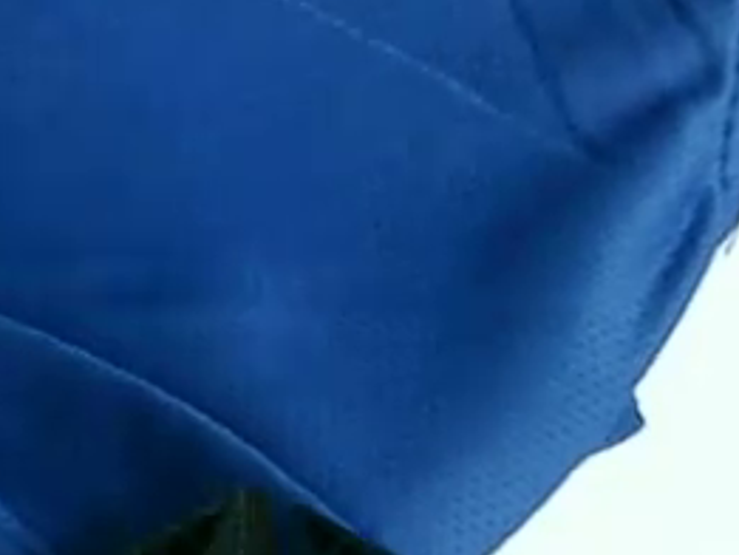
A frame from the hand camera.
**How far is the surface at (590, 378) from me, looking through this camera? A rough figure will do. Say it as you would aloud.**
One hundred forty millimetres

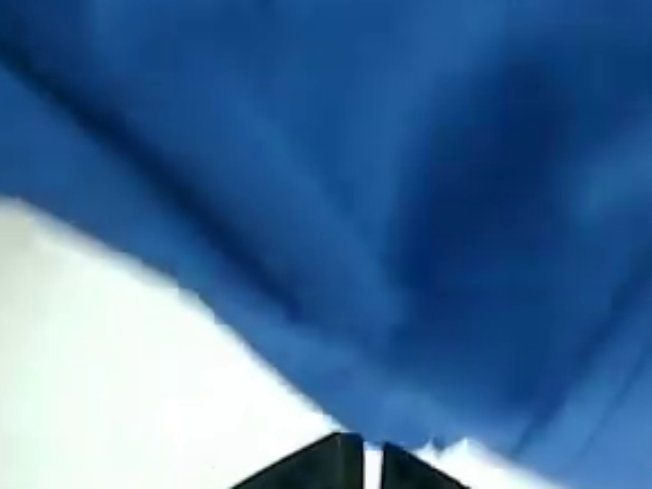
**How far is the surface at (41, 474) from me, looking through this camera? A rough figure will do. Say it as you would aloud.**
Two hundred twenty-four millimetres

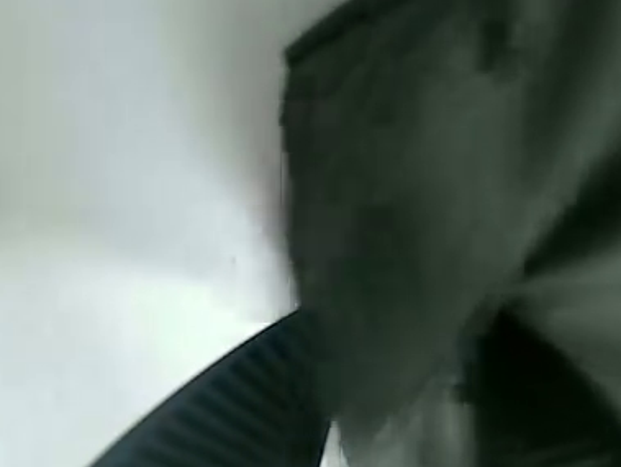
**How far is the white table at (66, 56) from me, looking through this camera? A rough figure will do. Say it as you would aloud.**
One hundred three millimetres

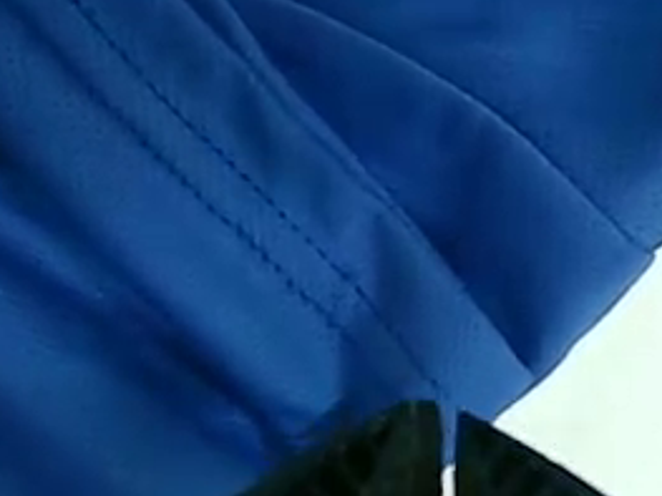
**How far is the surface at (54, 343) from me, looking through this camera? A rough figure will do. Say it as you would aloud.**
One hundred seventy-three millimetres

